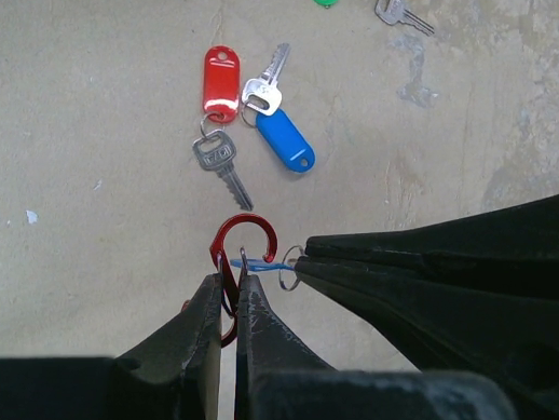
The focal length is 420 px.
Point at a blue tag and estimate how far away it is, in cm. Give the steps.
Location: (284, 137)
Edges: (267, 115), (308, 169)
Apparent span = sqrt((308 - 267)**2 + (169 - 115)**2) = 68 px
True span ~ 4.3 cm
Depth = focal length * true span / apparent span = 420 * 4.3 / 68 = 26.6 cm
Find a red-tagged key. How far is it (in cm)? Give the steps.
Location: (221, 64)
Edges: (221, 45), (221, 123)
Apparent span = 123 - 45 = 78 px
True span ~ 4.9 cm
Depth = focal length * true span / apparent span = 420 * 4.9 / 78 = 26.4 cm
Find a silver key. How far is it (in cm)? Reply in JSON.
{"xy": [216, 159], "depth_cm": 25.4}
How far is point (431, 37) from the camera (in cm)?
32.0
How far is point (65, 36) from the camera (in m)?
0.229
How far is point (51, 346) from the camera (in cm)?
21.8
